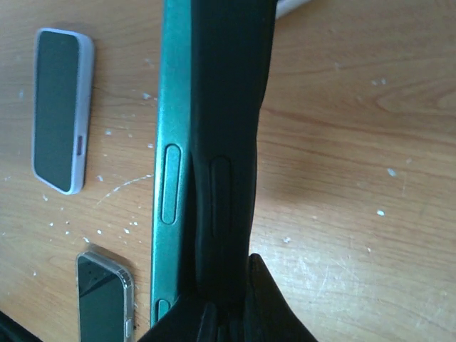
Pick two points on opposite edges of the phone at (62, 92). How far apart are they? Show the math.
Actual span ≈ 15.1 cm
Edges: (59, 191), (65, 30)
Span in the image = sqrt((65 - 59)^2 + (191 - 30)^2) = 161 px
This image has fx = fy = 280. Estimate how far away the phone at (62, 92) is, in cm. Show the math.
Depth = focal length * actual span / span in the image = 280 * 15.1 / 161 = 26.3 cm
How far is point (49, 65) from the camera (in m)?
0.26
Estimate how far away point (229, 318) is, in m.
0.07
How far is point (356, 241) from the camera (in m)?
0.16
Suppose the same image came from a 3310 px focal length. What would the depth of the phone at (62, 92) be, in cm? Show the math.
Depth = focal length * actual span / span in the image = 3310 * 15.1 / 161 = 310.4 cm
